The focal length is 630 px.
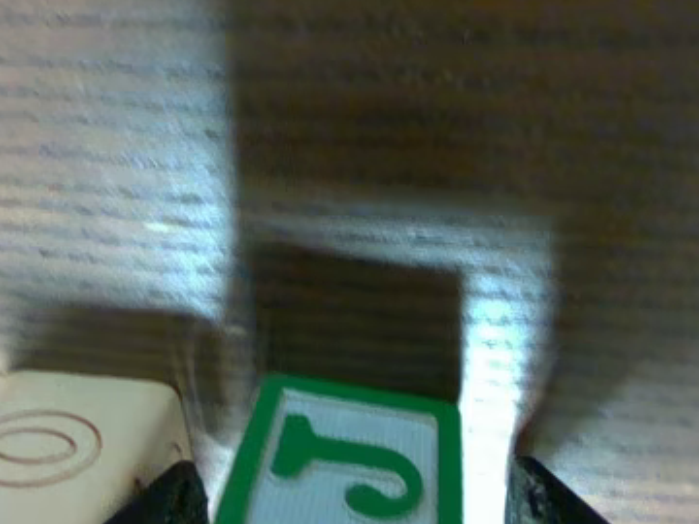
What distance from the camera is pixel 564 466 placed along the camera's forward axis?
0.10m

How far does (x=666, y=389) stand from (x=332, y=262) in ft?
0.16

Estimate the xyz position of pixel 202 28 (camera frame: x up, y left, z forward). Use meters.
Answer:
(0.026, 0.016, 0.070)

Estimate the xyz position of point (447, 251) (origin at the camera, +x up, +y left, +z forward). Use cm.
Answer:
(0.1, -1.2, 7.9)

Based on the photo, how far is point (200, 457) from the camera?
10.5 cm

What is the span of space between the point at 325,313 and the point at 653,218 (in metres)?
0.04

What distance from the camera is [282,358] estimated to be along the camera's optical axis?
0.09m

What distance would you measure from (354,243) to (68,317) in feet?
0.15

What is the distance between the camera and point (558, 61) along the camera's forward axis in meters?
0.07

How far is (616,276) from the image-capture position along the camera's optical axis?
3.06 inches

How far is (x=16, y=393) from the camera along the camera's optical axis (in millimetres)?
94

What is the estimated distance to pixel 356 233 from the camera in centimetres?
8.0

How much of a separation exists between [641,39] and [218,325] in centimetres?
6.3

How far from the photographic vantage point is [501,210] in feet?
0.25

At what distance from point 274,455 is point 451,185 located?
41 mm

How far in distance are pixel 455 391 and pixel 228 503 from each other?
3.5 cm

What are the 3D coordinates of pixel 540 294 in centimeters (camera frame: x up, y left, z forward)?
(-0.4, -2.4, 8.0)

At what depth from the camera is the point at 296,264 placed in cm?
8.3
